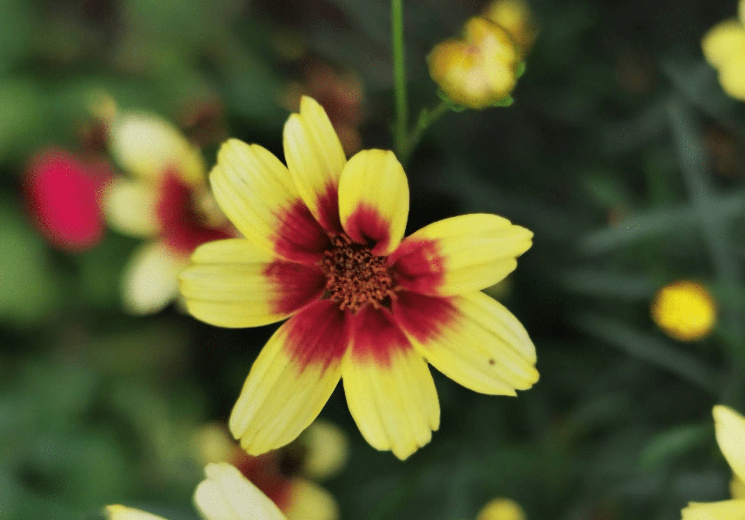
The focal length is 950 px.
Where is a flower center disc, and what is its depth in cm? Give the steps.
Pixel: (356, 275)
Endpoints: (328, 249), (389, 305)
Apparent span = √((389 - 328)² + (305 - 249)²) = 83 px
Actual span ≈ 1.0 cm
Depth = focal length · actual span / apparent span = 950 · 1.0 / 83 = 11.4 cm
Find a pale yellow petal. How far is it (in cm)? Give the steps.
Pixel: (290, 378)
Endpoints: (246, 450), (337, 304)
Apparent span = √((337 - 246)² + (450 - 304)²) = 172 px
Actual span ≈ 1.9 cm
Depth = focal length · actual span / apparent span = 950 · 1.9 / 172 = 10.5 cm
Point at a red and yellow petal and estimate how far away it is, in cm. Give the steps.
Pixel: (388, 385)
Endpoints: (364, 308), (410, 454)
Apparent span = √((410 - 364)² + (454 - 308)²) = 153 px
Actual span ≈ 1.7 cm
Depth = focal length · actual span / apparent span = 950 · 1.7 / 153 = 10.6 cm
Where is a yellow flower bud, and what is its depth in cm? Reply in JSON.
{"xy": [476, 65], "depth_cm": 10.5}
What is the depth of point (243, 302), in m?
0.107
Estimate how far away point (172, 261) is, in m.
0.151
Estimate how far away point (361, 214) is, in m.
0.106
